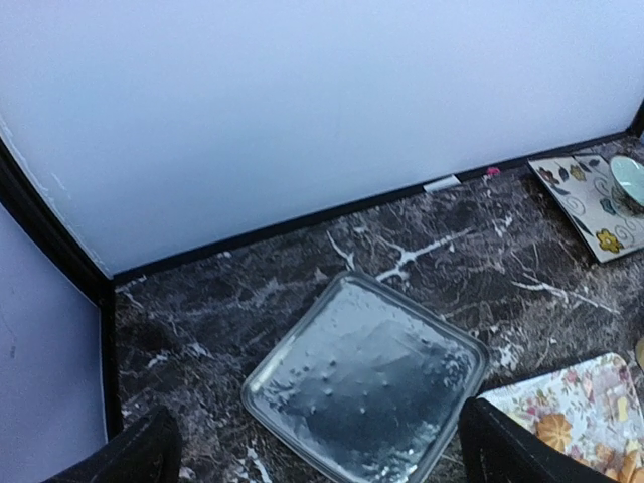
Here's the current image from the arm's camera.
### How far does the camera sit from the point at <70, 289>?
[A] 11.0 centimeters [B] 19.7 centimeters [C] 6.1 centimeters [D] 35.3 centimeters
D

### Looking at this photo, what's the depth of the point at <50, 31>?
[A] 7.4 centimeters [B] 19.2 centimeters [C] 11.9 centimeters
B

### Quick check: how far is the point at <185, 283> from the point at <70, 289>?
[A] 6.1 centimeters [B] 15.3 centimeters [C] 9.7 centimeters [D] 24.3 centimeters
B

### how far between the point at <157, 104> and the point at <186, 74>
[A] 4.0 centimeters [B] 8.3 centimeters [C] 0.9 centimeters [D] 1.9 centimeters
A

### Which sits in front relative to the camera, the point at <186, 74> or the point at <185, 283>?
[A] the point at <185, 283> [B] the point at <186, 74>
B

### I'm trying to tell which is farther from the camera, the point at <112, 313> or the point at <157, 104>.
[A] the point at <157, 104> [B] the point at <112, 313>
B

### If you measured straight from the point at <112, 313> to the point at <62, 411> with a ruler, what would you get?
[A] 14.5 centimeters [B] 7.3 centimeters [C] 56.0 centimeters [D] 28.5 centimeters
A

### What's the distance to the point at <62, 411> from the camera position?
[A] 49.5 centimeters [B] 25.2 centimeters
B

